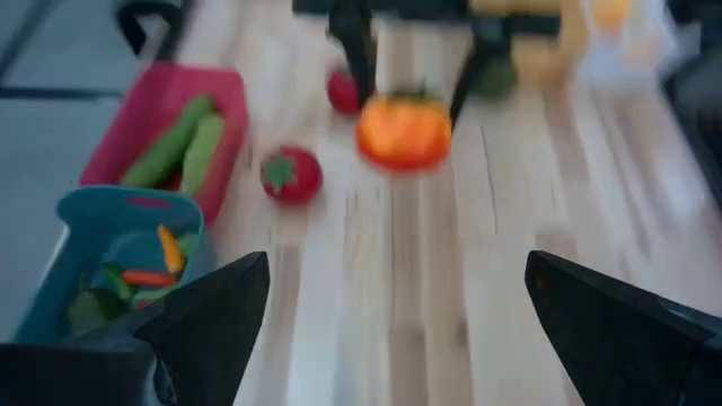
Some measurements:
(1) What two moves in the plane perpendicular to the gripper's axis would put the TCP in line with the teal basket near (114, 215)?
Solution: left by 26.8 centimetres; down by 8.0 centimetres
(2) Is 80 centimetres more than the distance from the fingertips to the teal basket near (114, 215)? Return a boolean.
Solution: true
